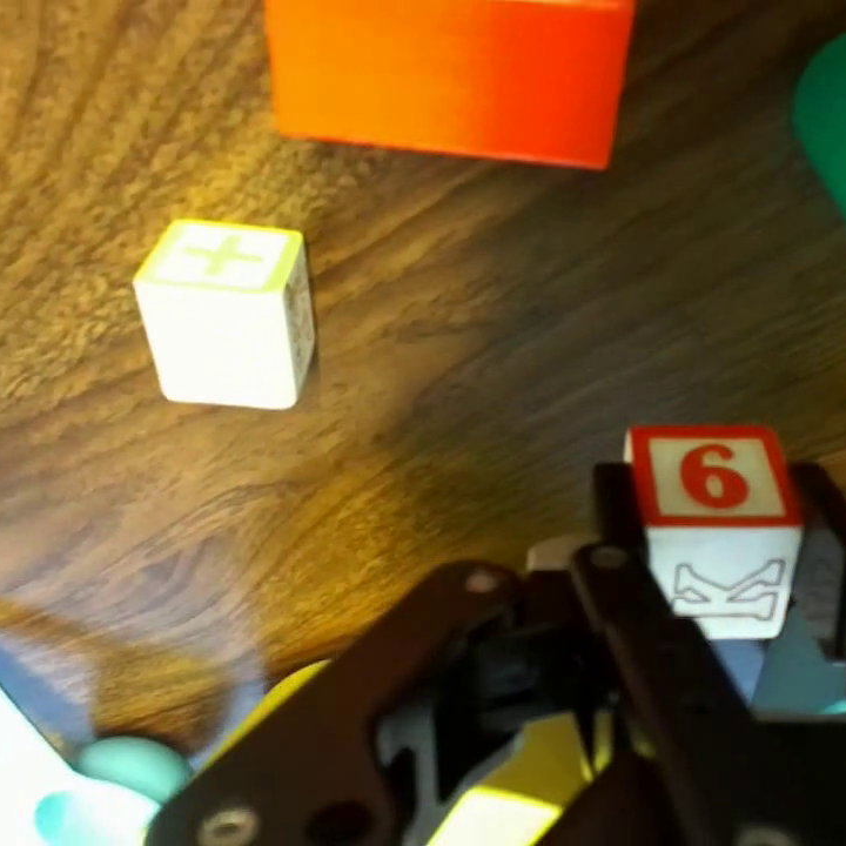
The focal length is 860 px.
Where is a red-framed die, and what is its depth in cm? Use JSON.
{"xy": [718, 528], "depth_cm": 15.2}
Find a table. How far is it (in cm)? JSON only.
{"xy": [85, 469], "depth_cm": 24.8}
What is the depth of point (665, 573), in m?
0.158
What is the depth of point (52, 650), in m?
0.307
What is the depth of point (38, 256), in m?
0.203
